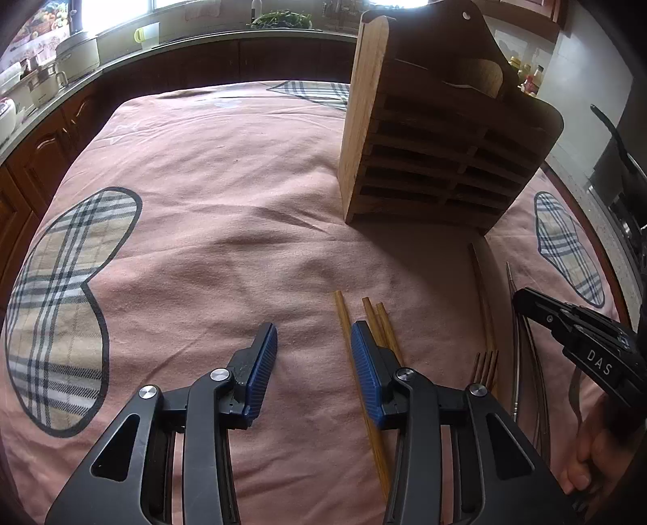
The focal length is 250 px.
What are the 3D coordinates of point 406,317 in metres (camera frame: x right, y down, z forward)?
(0.056, 0.031, 0.137)

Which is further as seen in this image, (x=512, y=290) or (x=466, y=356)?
(x=512, y=290)

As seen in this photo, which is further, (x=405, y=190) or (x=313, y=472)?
(x=405, y=190)

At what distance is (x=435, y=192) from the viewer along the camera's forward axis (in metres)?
0.152

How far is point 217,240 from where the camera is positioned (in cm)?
14.9

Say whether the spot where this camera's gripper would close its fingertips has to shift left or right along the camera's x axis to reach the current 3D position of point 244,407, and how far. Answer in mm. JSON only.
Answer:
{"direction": "left", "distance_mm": 21}

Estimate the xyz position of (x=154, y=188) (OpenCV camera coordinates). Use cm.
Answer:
(-13.1, -6.4, 17.2)

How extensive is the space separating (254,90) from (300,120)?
0.138m

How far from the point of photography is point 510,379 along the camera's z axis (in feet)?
0.383

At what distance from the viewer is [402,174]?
14.0cm

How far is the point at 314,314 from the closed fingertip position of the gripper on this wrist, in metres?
0.009

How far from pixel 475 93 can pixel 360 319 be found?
0.464ft

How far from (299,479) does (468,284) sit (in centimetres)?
16.3

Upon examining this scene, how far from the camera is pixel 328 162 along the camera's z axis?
0.680 feet

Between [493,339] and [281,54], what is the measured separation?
1.199 m

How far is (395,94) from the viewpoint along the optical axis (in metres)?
0.096

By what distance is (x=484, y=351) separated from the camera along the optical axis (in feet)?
0.420

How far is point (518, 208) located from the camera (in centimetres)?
22.4

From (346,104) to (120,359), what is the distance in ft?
1.210

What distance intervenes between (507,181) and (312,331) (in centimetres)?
17.6

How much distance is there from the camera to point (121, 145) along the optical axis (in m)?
0.212

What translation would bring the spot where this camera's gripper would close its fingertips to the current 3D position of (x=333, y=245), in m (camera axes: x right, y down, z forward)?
(0.015, -0.047, 0.029)

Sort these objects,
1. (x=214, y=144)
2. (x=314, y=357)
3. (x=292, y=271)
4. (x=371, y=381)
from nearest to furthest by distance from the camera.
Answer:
1. (x=371, y=381)
2. (x=314, y=357)
3. (x=292, y=271)
4. (x=214, y=144)

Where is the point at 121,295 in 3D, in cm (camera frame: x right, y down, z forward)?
(-11.6, 1.8, 12.0)

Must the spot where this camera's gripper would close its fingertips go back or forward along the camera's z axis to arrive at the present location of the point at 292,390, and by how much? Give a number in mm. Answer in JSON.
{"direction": "back", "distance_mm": 21}

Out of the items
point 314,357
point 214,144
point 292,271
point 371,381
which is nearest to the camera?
point 371,381

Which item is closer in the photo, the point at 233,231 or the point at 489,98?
the point at 489,98
